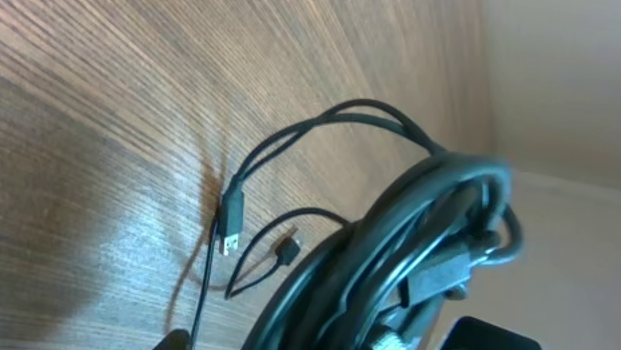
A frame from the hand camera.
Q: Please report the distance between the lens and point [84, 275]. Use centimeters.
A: 18
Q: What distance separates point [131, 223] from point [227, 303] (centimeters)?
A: 11
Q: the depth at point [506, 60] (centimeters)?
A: 66
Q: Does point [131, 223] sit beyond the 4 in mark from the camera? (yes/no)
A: Yes.
